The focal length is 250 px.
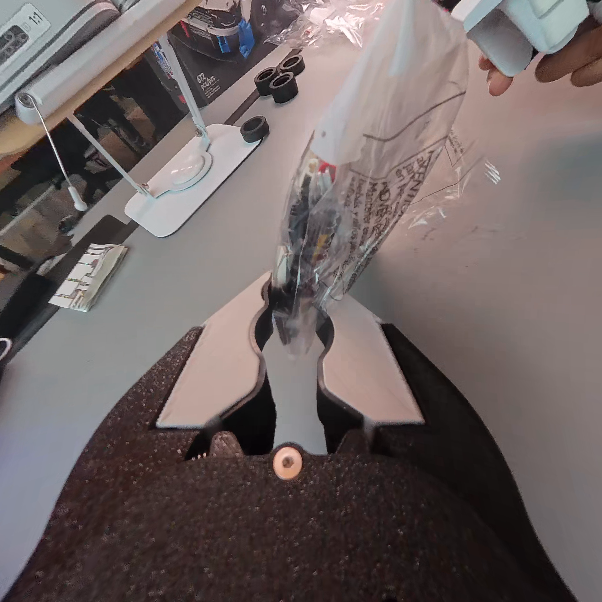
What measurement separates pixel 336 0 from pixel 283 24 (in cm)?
13.6

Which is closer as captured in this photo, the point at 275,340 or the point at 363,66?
the point at 363,66

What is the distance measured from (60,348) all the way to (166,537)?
0.39 metres

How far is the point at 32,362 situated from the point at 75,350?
2.99 inches

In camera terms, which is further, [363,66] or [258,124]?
[258,124]

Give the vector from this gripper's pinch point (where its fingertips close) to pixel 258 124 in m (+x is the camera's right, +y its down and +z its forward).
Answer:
(-0.065, -0.258, 0.237)

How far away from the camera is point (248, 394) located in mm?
69

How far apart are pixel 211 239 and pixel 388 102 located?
0.949ft

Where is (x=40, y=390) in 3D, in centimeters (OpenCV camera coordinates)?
(-30.3, 10.4, 29.4)

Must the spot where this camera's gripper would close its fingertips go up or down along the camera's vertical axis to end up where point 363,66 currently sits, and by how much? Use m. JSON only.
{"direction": "up", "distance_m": 0.043}

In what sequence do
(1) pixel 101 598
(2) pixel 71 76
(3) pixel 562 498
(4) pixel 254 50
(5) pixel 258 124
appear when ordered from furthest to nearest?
1. (4) pixel 254 50
2. (5) pixel 258 124
3. (2) pixel 71 76
4. (3) pixel 562 498
5. (1) pixel 101 598

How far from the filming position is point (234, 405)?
0.218 ft

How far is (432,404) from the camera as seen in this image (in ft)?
0.22

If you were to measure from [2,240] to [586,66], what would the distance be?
13.180 feet

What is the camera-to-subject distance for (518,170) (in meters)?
0.22

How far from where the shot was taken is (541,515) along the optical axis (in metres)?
0.13

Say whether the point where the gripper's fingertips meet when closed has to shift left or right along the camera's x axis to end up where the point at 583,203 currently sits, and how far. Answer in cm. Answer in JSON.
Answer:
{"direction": "right", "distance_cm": 20.9}

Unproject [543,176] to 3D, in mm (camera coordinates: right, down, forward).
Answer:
(199, -102, 207)

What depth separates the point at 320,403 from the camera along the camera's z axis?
0.270 ft

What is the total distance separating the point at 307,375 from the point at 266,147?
1.105 ft

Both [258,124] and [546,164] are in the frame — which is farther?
[258,124]

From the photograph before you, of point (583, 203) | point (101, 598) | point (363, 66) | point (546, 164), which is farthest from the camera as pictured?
point (546, 164)

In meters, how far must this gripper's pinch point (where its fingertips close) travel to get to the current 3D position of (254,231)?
0.17

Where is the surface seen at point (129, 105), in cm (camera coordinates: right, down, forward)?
(-125.9, -143.3, 184.9)

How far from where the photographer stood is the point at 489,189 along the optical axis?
219 millimetres

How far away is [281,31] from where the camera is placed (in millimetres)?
516

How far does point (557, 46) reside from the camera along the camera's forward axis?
152mm
